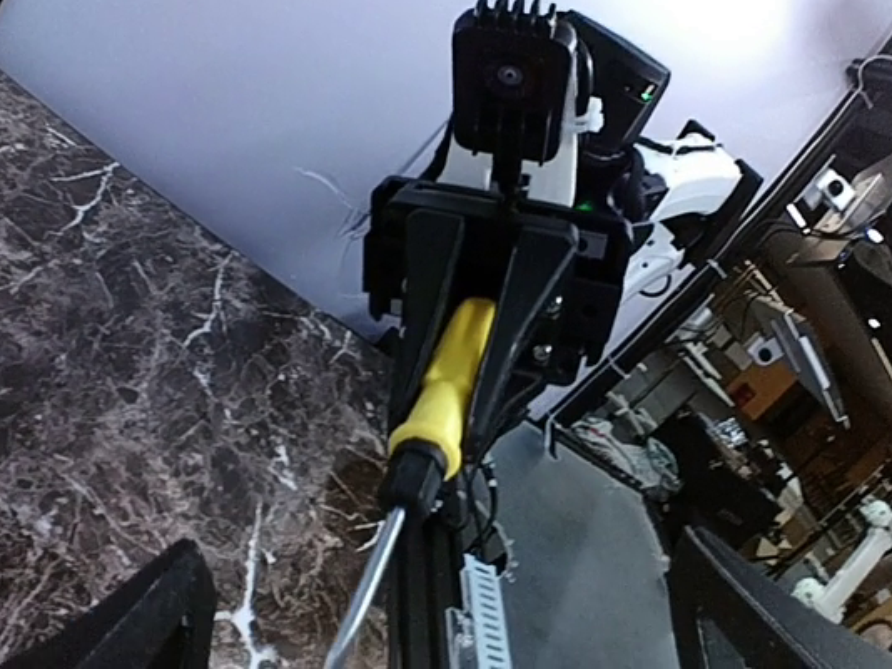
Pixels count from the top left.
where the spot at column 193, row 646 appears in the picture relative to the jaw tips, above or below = below
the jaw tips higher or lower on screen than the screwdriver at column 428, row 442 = lower
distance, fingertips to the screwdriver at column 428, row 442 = 0.05 meters
